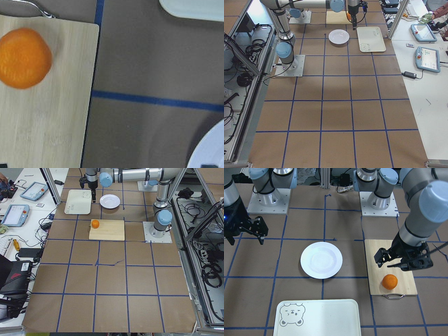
Q1. what is distance of the orange @ x=22, y=57 to the camera
A1. 34.5 centimeters from the camera.

Q2. The spot at pixel x=77, y=19: more than 60 centimeters from the lens or not? Write 1 for yes and 0 for no.
A2. 0

Q3. How far from the camera would you say the spot at pixel x=114, y=80 is?
A3. 44.3 centimeters or so.

Q4. What's the distance to the spot at pixel x=220, y=51 from the camera position?
A4. Depth: 45.3 centimeters.

Q5. please estimate depth for the spot at pixel x=214, y=76
A5. Roughly 46.0 centimeters from the viewpoint.

Q6. Report the depth value at the spot at pixel x=82, y=57.
A6. Maybe 41.8 centimeters.

Q7. What distance is the spot at pixel x=187, y=86 from the camera at?
A7. It's roughly 45.8 centimeters from the lens.

